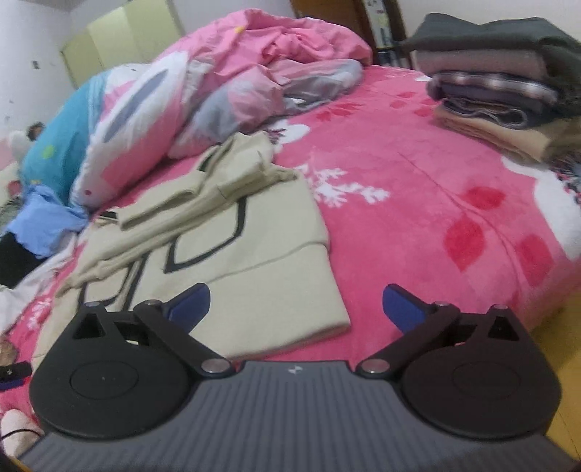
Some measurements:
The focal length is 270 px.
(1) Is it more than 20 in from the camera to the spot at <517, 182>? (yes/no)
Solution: No
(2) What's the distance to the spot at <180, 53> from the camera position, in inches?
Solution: 22.4 in
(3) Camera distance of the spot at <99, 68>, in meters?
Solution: 1.571 m
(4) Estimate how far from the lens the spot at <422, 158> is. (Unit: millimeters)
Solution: 321 mm
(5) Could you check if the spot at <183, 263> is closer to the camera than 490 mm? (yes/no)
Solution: Yes
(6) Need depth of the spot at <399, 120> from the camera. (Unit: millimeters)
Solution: 449 mm
